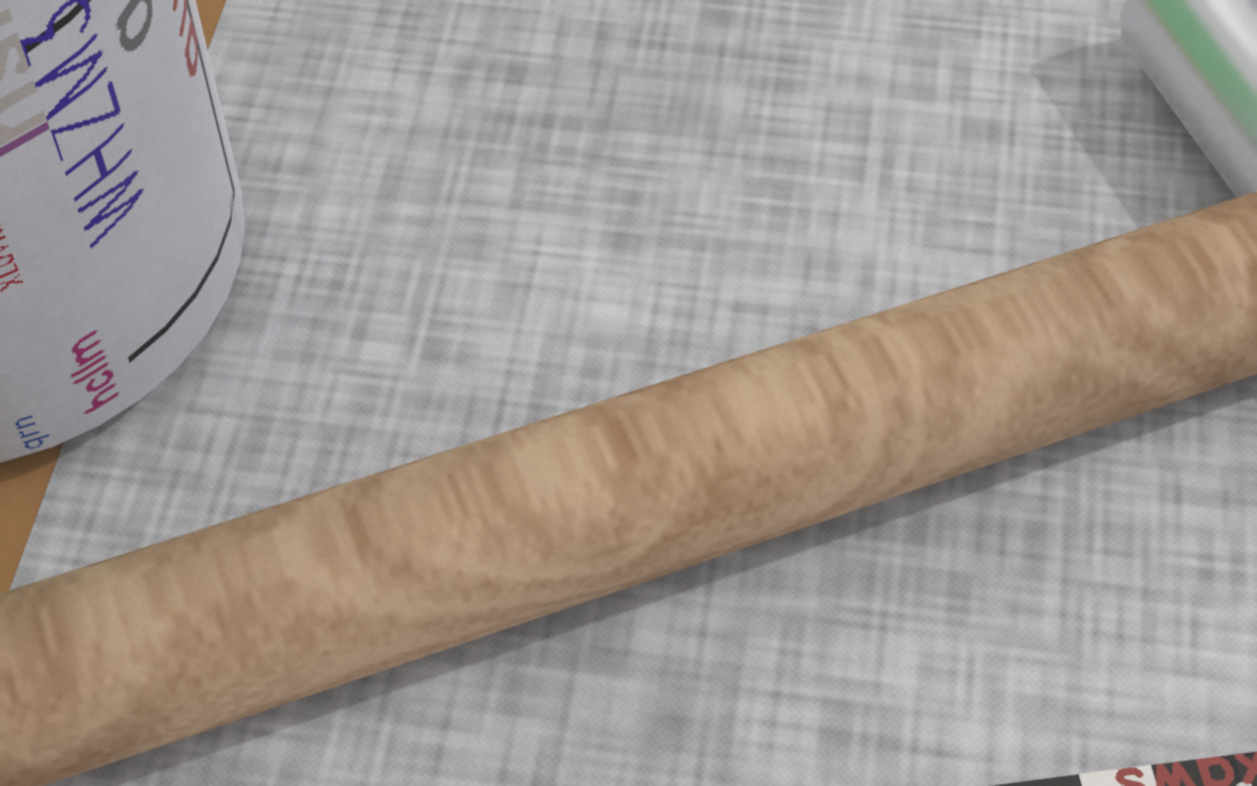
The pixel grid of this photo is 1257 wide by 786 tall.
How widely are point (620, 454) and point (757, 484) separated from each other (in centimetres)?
1.9

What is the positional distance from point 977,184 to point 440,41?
92mm

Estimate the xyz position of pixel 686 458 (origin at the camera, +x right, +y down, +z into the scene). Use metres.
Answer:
(0.008, 0.008, 0.277)

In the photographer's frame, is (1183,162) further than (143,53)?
Yes

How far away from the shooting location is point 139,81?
0.889ft

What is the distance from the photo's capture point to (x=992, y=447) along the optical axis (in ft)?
0.950

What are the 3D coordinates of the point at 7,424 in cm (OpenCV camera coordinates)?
(-8.6, 0.4, 29.4)

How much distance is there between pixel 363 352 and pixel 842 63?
0.095 m

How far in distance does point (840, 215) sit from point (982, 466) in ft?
0.182

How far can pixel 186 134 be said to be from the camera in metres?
0.288

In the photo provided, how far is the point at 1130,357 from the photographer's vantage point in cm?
29.0

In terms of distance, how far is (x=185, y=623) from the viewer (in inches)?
10.37

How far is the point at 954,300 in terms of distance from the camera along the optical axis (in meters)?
0.292

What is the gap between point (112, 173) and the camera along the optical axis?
0.274 m

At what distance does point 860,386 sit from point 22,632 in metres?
0.111

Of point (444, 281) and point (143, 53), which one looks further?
point (444, 281)

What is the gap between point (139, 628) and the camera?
262mm

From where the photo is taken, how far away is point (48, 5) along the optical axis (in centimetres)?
24.8

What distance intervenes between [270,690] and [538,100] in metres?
0.119

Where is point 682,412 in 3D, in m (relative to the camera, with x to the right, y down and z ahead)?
(0.007, 0.003, 0.280)

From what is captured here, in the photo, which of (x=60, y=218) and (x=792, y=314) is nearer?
(x=60, y=218)
